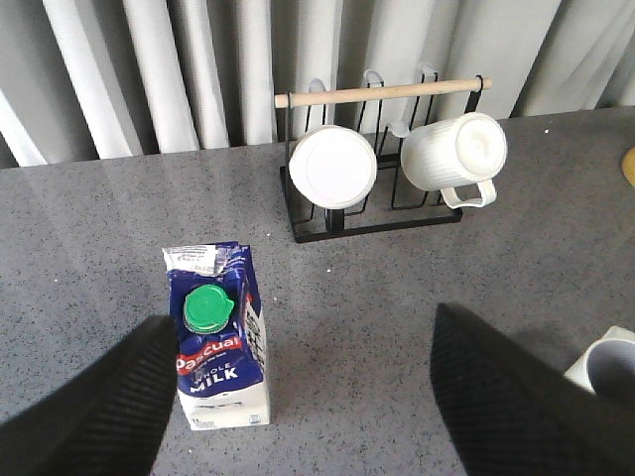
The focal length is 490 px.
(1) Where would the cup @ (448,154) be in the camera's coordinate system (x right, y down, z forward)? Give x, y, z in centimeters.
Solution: 14.2, -6.7, 52.7
